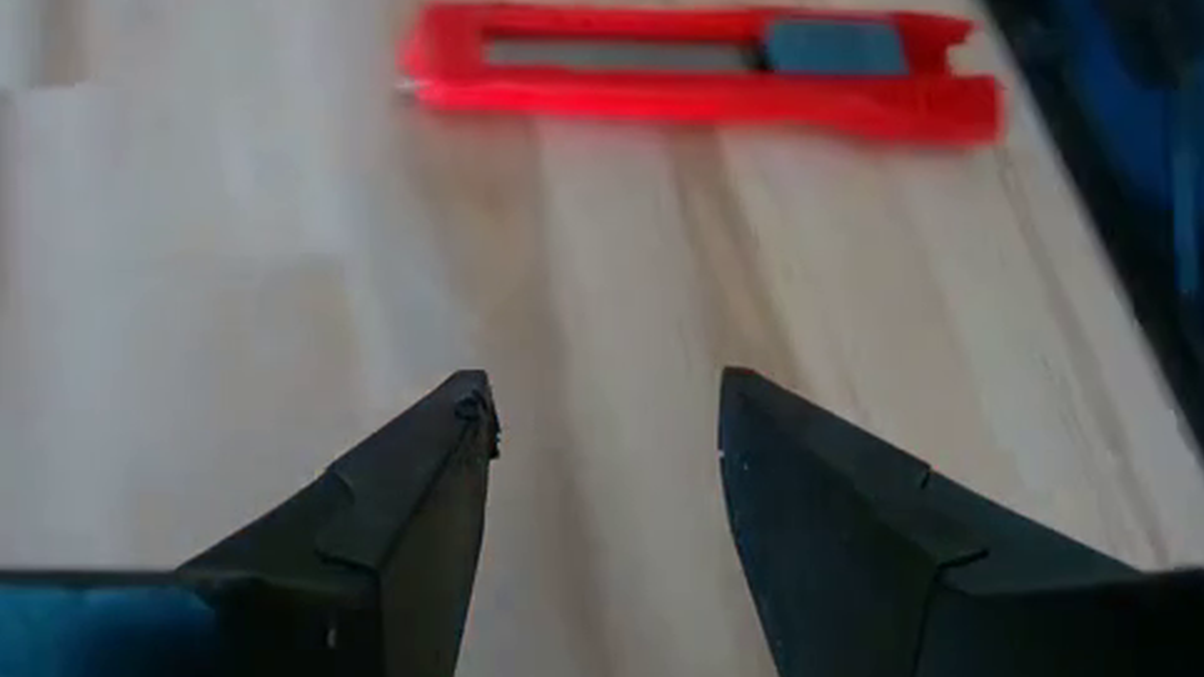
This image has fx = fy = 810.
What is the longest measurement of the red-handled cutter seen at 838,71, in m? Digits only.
0.142

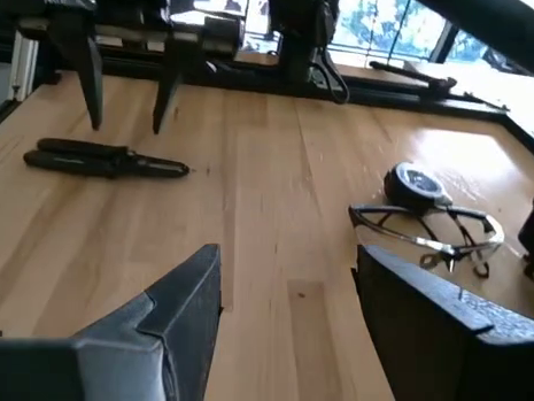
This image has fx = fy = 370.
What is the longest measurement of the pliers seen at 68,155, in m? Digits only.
0.164

